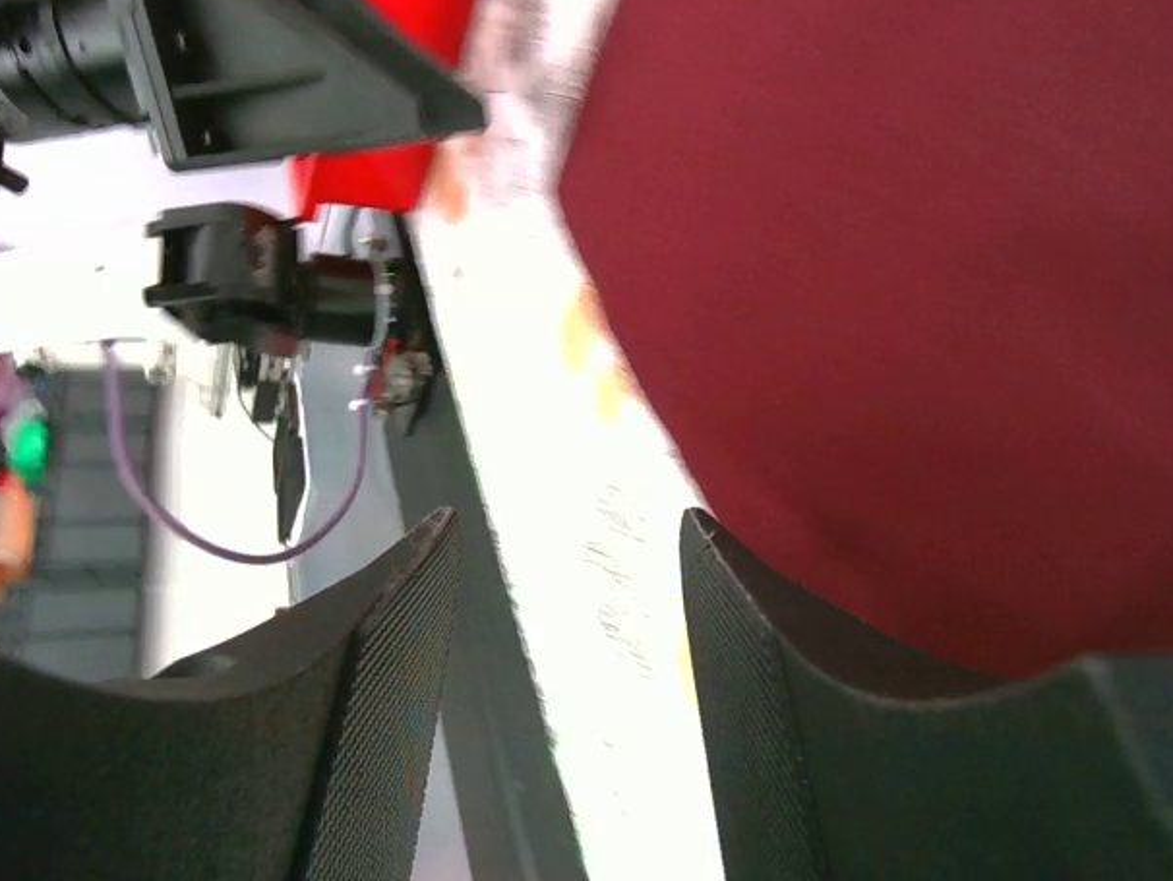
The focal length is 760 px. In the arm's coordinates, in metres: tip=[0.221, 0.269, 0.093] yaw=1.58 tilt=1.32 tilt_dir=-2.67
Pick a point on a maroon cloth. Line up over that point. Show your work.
Maroon cloth: pixel (877, 192)
Where the gripper would land: (790, 528)
Gap right in the picture: about 0.037 m
Gap up in the picture: about 0.066 m
Picture right, in the arm's axes = (cos(yaw), sin(yaw)) = (cos(1.58), sin(1.58)) = (-0.009, 1.000)
Picture up, in the arm's axes = (-sin(yaw), cos(yaw)) = (-1.000, -0.009)
Move = gap right * picture right + gap up * picture up = 0.037 * (-0.009, 1.000) + 0.066 * (-1.000, -0.009) = (-0.066, 0.036) m
Target = tip + move = (0.221, 0.269) + (-0.066, 0.036) = (0.155, 0.305) m
Distance to move = sqrt((-0.066)^2 + 0.036^2) = 0.075 m
Already lined up (within 0.02 m)? 0.075 >= 0.02, so no
